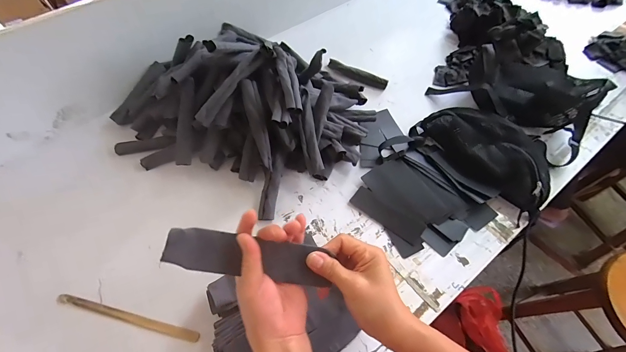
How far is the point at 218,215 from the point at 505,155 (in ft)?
1.93

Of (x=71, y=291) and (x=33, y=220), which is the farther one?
(x=33, y=220)

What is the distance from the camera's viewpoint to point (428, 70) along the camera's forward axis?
0.85 meters

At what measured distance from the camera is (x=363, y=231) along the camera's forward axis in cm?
58.4

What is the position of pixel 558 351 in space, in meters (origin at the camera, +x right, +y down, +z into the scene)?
(0.909, 0.648, 1.107)

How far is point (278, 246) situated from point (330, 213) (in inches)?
11.06

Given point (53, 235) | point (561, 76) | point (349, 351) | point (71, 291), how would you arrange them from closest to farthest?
point (349, 351), point (71, 291), point (53, 235), point (561, 76)

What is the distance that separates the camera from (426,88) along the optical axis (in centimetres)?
79.1

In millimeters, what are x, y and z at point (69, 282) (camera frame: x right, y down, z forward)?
(-448, 197, 551)

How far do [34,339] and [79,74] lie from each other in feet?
1.88

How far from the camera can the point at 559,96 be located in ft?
2.14

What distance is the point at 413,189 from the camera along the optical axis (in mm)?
604

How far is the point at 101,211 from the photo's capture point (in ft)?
2.13

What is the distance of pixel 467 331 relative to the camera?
97.2cm

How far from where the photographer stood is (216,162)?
2.199 feet

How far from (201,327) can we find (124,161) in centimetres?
44.1

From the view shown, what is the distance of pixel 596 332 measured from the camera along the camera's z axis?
102.4 centimetres

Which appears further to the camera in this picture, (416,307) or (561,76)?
(561,76)

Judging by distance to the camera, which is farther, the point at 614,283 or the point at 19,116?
the point at 614,283

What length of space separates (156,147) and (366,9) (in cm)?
85.5

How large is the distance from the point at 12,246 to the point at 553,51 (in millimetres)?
1275

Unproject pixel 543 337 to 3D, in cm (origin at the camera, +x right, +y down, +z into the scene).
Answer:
(87.4, 61.5, 113.6)

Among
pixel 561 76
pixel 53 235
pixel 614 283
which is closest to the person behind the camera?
pixel 53 235
